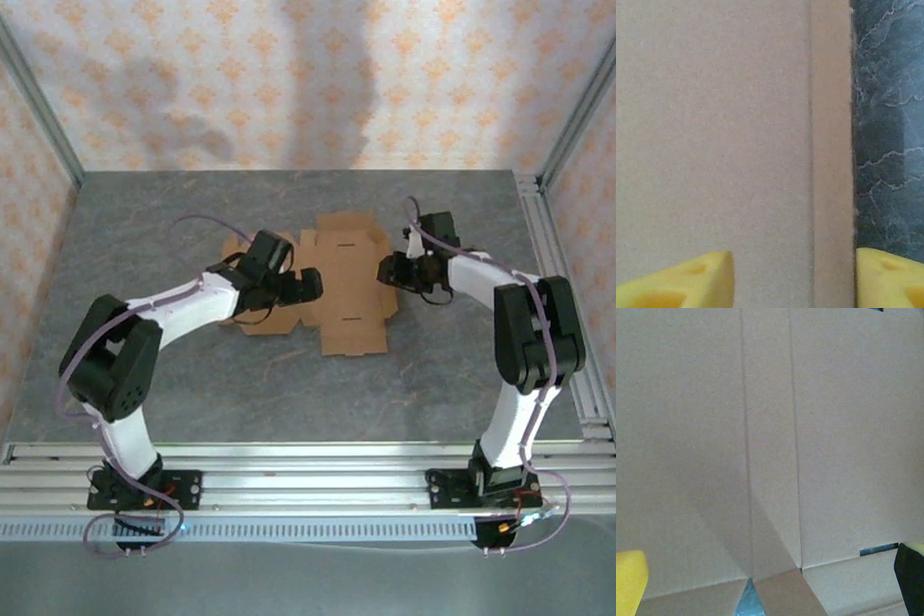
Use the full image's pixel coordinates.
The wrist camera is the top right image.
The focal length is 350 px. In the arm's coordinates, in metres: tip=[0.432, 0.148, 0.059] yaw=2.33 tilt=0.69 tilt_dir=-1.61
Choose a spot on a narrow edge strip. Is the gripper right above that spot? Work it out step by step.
Narrow edge strip: at (833, 102)
Spot straight below the gripper: (841, 234)
Error right in the image ≈ -0.002 m
Error up in the image ≈ 0.047 m
Image right, in the arm's axes = (cos(yaw), sin(yaw)) = (cos(2.33), sin(2.33)) = (-0.688, 0.725)
Image up, in the arm's axes = (-sin(yaw), cos(yaw)) = (-0.725, -0.688)
Move = error right × image right + error up × image up = -0.002 × (-0.688, 0.725) + 0.047 × (-0.725, -0.688) = (-0.033, -0.034) m
Target = tip + move = (0.432, 0.148) + (-0.033, -0.034) = (0.399, 0.114) m
Distance to move = √((-0.033)² + (-0.034)²) = 0.047 m
Lined up (within 0.02 m)? 0.047 ≥ 0.02, so no
